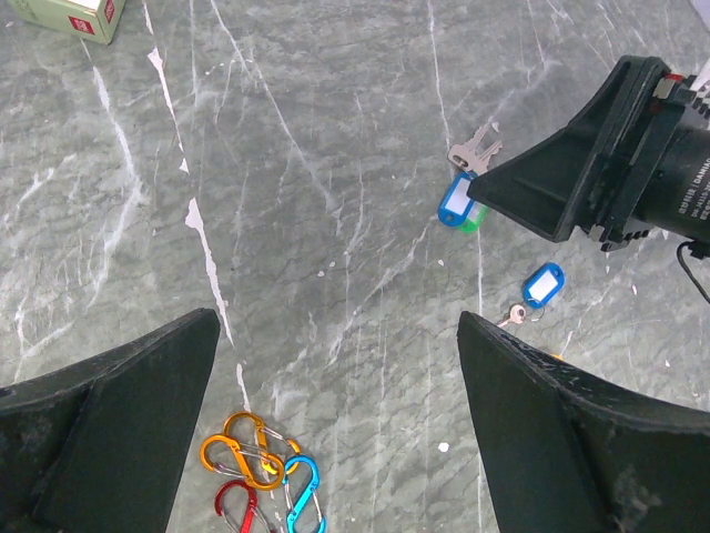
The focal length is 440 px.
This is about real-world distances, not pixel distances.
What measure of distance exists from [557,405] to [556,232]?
19.3 centimetres

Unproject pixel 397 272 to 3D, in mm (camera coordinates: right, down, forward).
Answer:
(32, 2, 318)

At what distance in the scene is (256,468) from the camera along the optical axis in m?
0.260

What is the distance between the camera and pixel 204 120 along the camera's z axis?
0.999 ft

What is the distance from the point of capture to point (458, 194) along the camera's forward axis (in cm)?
34.3

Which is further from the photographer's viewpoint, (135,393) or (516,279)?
(516,279)

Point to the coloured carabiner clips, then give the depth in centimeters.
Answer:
(261, 472), 26.0 centimeters

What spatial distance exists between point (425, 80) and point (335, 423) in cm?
28.4

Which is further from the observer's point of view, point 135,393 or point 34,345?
point 34,345

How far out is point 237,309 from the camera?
28.0 cm

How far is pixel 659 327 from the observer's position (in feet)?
1.237

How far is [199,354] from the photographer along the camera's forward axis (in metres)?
0.133

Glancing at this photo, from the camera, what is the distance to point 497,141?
1.222ft

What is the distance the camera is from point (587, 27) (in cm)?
44.7

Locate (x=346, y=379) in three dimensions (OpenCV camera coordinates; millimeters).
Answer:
(-5, 73, 289)

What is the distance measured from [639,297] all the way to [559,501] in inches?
14.68

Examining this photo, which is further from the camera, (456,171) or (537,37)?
(537,37)

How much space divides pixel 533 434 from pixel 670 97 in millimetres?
213
